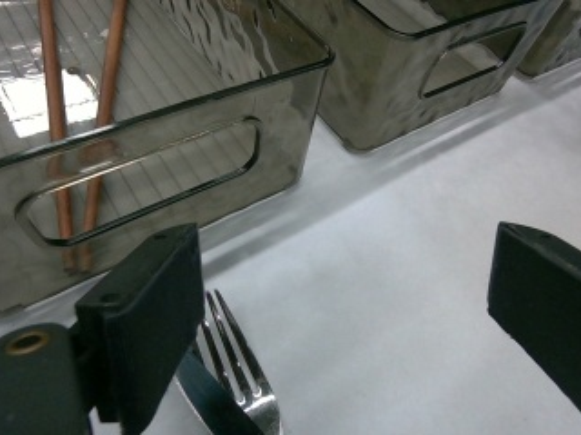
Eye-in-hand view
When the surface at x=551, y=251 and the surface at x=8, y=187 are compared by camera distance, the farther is the surface at x=8, y=187.
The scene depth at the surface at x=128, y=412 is 69 millimetres.
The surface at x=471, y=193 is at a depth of 224 millimetres.
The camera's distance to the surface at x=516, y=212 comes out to 219 millimetres.
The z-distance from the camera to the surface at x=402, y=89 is 196 millimetres.
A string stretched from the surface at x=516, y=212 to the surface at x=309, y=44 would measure 152 millimetres.
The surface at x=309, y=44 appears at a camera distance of 160 millimetres.
